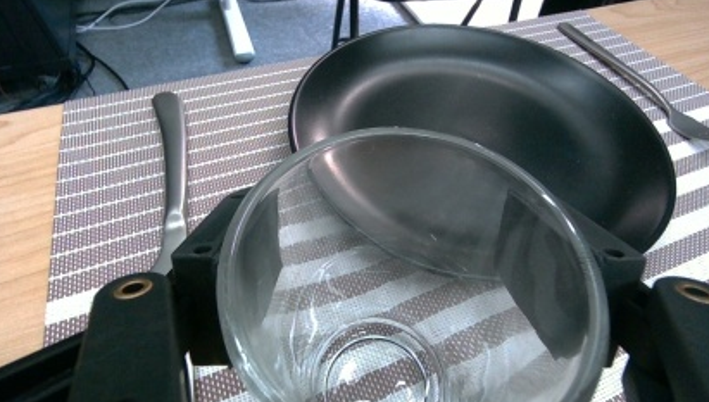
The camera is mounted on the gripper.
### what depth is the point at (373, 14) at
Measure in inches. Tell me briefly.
The z-distance from the camera to the point at (373, 14) is 58.4 in.

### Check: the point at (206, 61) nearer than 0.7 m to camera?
No

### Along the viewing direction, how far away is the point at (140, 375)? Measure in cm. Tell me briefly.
The point at (140, 375) lies at roughly 4.9 cm from the camera.

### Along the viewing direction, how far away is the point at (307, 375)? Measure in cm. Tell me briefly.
Measured from the camera, the point at (307, 375) is 13.0 cm away.

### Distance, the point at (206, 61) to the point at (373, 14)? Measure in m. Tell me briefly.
The point at (206, 61) and the point at (373, 14) are 0.673 m apart.

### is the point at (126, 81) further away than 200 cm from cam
No

